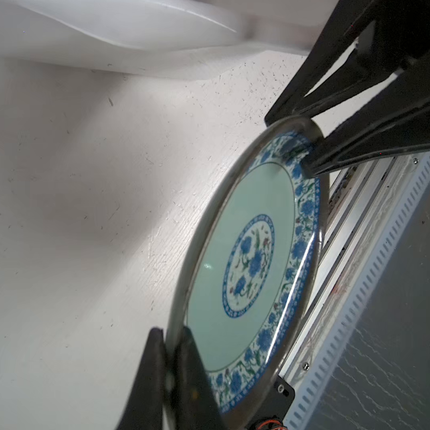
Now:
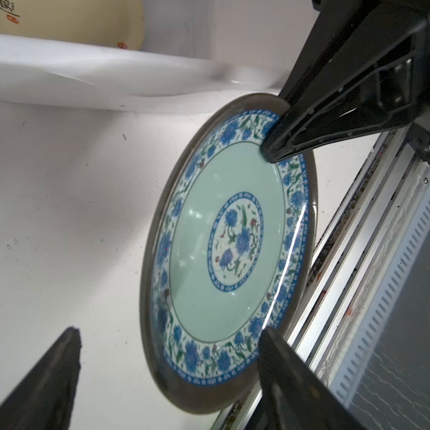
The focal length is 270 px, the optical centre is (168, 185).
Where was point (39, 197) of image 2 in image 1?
[13, 167]
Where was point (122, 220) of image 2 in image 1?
[108, 196]
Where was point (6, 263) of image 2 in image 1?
out of view
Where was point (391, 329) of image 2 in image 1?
[372, 306]
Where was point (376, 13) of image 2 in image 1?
moved
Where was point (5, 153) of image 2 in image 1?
out of view
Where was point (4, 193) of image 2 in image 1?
out of view
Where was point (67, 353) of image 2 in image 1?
on the gripper
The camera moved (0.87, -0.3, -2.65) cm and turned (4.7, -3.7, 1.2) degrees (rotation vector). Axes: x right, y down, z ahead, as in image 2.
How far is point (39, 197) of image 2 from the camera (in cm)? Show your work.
Match in image 1: (13, 167)
Lens distortion: small
With the camera's turn undone = (13, 167) rotated by (-4.7, 3.7, -1.2) degrees = (36, 192)
Disparity in y = 192 - 197 = -5 px, too small to triangulate
Depth ~ 28.2 cm
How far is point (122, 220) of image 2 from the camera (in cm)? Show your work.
Match in image 1: (108, 196)
Lens distortion: small
With the camera's turn undone = (108, 196) rotated by (-4.7, 3.7, -1.2) degrees = (126, 219)
Disparity in x = 126 - 122 = 4 px, too small to triangulate
Depth ~ 30.4 cm
